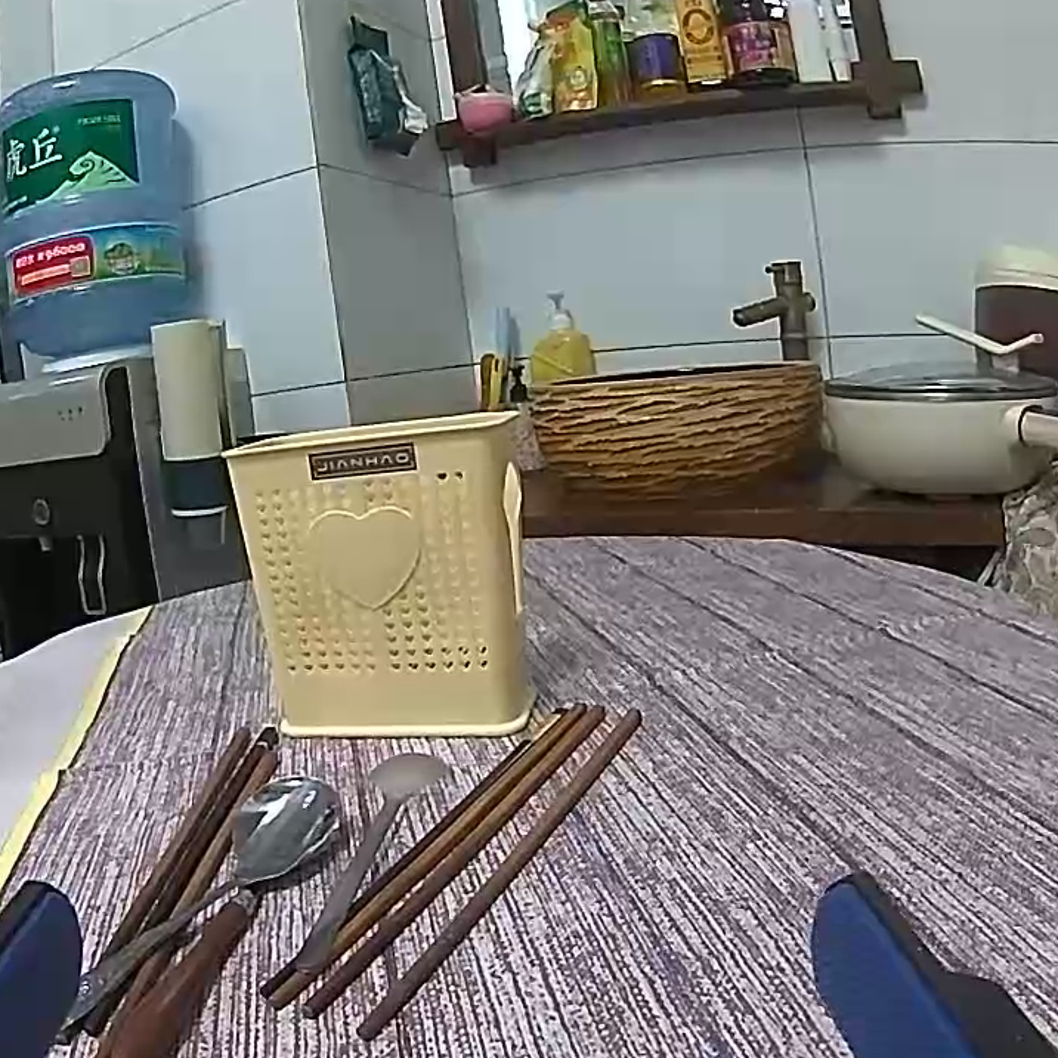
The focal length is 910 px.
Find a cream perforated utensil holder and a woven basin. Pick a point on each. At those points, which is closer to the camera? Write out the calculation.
Cream perforated utensil holder: pixel (384, 534), depth ≈ 43.1 cm
Woven basin: pixel (746, 420), depth ≈ 96.4 cm
Depths: 43.1 < 96.4
Closer: cream perforated utensil holder
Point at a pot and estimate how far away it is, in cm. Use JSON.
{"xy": [936, 433], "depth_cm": 80.6}
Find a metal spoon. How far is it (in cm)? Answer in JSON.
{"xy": [287, 820], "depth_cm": 35.0}
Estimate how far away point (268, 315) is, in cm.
118.0
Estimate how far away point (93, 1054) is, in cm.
24.5
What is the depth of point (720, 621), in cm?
57.7
